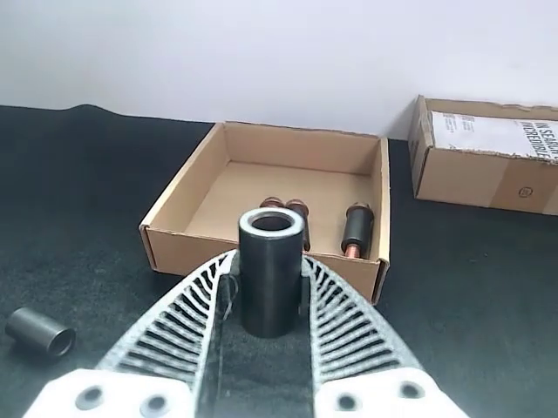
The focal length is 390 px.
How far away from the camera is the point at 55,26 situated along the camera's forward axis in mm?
413

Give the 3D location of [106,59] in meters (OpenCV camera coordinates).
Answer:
(-0.180, -0.153, 0.424)

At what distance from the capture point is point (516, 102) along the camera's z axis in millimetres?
374

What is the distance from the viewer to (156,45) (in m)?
0.406

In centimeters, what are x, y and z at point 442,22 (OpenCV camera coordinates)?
(14.4, -15.7, 34.6)

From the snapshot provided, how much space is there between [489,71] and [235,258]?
34.3 centimetres

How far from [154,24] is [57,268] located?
0.833 feet

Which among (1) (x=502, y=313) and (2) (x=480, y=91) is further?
(2) (x=480, y=91)

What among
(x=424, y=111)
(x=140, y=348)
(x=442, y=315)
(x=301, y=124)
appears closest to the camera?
(x=140, y=348)

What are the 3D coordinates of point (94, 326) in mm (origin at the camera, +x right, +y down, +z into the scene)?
(-108, 73, 237)

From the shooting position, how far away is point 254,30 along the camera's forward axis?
0.379 meters

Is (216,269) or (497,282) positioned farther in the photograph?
(497,282)

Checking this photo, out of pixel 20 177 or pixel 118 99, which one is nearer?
pixel 20 177

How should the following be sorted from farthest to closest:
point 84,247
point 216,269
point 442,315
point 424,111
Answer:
point 424,111, point 84,247, point 442,315, point 216,269

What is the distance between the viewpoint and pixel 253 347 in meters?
0.228

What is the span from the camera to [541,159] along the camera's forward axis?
0.290m

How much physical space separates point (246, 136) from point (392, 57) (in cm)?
15.5

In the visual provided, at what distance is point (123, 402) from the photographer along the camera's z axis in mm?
72

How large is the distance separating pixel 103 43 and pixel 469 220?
0.391 meters

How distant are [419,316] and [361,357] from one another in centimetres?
17.7

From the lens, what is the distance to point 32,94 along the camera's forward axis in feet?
1.528

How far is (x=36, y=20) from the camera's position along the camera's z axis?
41.3cm

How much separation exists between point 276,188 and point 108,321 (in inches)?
6.62
